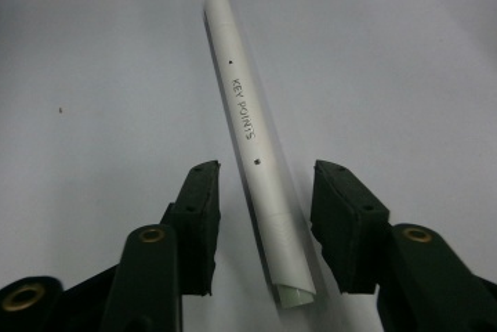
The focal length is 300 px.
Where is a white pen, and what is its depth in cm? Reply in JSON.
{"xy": [289, 270], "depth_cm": 9.4}
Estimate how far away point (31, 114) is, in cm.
13.1
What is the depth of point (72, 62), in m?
0.14
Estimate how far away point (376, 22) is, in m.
0.16
